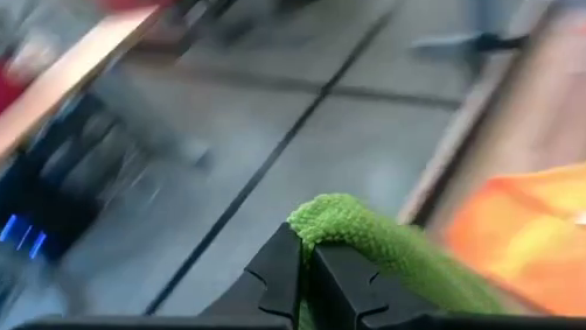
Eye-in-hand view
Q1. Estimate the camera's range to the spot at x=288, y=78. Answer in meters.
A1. Depth: 2.72 m.

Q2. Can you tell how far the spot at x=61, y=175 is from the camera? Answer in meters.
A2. About 2.67 m from the camera.

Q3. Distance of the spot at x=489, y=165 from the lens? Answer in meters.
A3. It's about 0.56 m away.

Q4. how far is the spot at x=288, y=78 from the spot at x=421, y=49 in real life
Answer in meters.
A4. 0.92 m

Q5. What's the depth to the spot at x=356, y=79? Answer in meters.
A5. I'd say 2.36 m.

